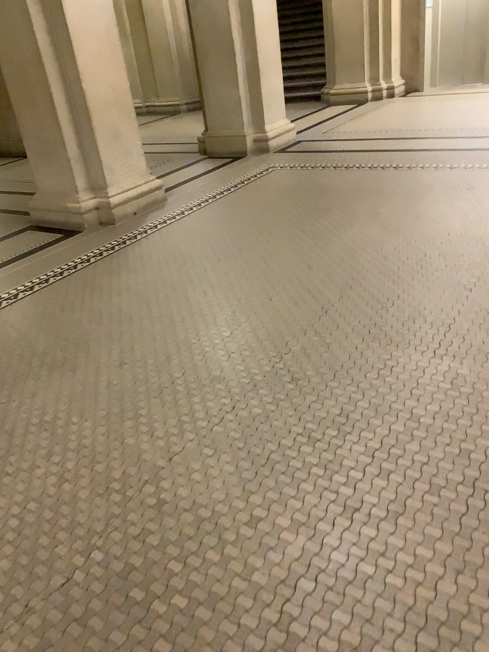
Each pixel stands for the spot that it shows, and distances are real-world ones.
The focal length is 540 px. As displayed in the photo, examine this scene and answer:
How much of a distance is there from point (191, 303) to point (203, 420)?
1113 mm

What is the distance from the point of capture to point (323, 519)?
1617mm

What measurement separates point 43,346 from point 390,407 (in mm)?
1831

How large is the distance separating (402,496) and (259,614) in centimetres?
57

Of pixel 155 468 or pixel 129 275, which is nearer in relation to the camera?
pixel 155 468

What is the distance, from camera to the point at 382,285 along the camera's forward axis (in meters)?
2.99

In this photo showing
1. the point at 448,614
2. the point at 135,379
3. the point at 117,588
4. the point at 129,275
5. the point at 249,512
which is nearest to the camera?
the point at 448,614

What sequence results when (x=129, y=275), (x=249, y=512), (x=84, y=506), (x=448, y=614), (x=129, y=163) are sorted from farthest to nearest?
(x=129, y=163) → (x=129, y=275) → (x=84, y=506) → (x=249, y=512) → (x=448, y=614)

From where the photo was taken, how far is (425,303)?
2.73 m

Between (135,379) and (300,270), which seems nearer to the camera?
(135,379)

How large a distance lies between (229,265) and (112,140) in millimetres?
1919

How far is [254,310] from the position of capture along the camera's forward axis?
115 inches

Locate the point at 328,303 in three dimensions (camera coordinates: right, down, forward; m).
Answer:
(0.46, -0.08, 2.89)

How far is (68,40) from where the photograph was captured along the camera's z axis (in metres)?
4.21

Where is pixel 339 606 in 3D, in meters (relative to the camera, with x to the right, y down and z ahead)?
(0.24, 0.73, 1.37)

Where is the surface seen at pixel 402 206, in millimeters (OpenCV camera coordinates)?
(1238, -876, 4195)

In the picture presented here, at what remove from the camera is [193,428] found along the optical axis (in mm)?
2090

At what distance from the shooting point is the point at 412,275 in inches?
120

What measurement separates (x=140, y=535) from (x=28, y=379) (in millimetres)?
1236

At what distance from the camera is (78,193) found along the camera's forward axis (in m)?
4.73

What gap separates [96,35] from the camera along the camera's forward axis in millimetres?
4258

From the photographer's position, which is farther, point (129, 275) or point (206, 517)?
point (129, 275)

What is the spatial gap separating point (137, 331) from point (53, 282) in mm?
1155
